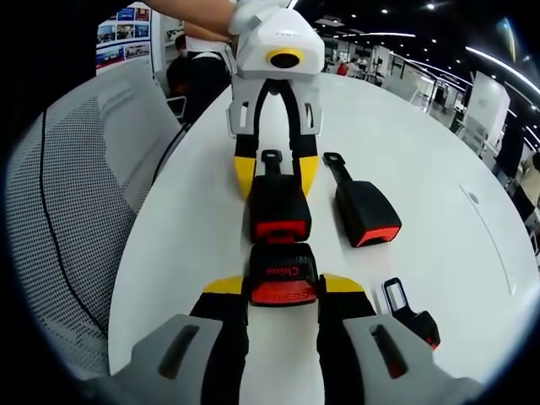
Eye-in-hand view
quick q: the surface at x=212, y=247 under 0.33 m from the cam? yes
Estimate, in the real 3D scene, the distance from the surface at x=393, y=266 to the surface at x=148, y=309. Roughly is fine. 0.24 m
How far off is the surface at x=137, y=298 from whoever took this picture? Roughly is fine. 0.11 m
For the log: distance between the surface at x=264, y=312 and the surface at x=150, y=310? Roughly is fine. 0.10 m
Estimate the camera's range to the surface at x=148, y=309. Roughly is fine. 0.10 m
